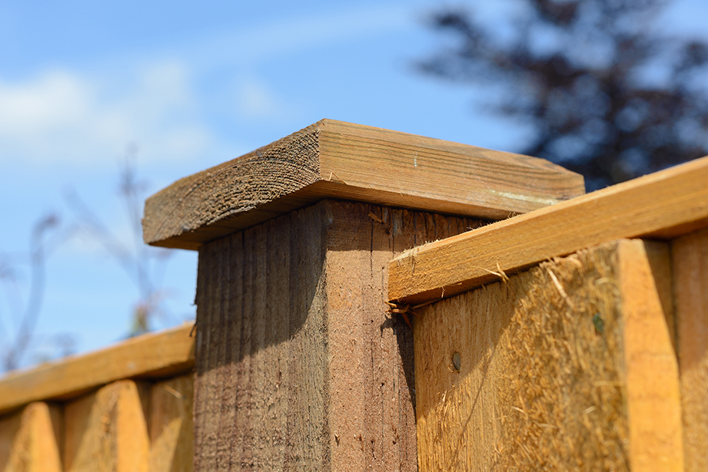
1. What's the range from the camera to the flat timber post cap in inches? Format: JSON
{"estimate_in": 17.5}
